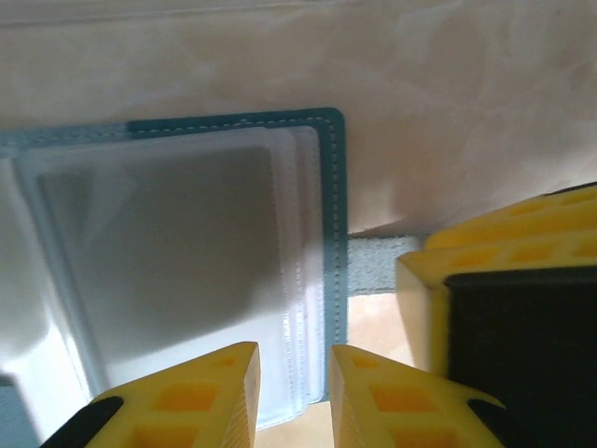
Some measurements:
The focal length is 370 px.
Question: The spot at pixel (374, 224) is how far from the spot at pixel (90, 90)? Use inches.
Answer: 3.5 inches

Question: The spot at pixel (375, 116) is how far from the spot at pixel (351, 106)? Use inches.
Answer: 0.3 inches

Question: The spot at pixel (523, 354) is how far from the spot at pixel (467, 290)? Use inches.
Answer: 0.5 inches

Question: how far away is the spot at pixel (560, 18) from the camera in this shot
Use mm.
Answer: 113 millimetres

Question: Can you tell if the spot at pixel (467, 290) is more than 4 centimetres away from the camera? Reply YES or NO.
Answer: YES

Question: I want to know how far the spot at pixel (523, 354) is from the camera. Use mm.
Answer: 59 millimetres

